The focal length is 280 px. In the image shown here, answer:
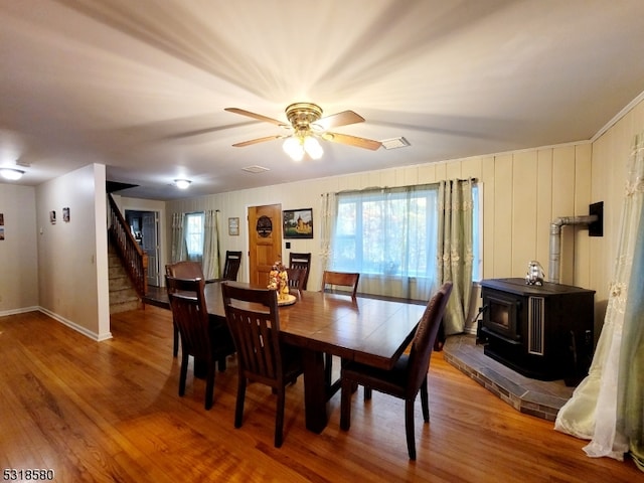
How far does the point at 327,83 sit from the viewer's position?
169 centimetres

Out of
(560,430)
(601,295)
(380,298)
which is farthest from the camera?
(380,298)

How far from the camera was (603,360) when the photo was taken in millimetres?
1869

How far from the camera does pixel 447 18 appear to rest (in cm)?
121

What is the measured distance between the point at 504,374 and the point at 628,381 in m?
0.87

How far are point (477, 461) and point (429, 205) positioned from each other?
8.91ft

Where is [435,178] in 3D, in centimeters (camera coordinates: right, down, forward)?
(148, -82, 365)

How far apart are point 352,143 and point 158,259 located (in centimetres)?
679

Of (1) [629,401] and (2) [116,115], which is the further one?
(2) [116,115]

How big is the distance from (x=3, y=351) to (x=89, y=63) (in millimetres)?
3734

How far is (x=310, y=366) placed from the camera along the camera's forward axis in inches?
75.5

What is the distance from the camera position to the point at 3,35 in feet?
4.17

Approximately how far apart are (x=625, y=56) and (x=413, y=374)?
2.05 meters

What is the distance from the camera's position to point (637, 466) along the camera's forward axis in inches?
62.4

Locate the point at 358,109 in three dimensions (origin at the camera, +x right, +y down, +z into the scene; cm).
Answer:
(27, -98, 207)

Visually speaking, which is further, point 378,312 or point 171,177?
point 171,177

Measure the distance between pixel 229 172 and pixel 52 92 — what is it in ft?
7.71

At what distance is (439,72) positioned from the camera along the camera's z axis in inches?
63.4

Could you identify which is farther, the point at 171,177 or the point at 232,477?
the point at 171,177

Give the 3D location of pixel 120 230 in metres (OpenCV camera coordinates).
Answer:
(-3.83, -0.20, 5.30)

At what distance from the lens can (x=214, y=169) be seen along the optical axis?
12.7 ft

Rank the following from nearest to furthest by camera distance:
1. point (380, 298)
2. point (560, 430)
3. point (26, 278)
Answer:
point (560, 430) < point (380, 298) < point (26, 278)

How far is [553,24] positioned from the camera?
1244 millimetres
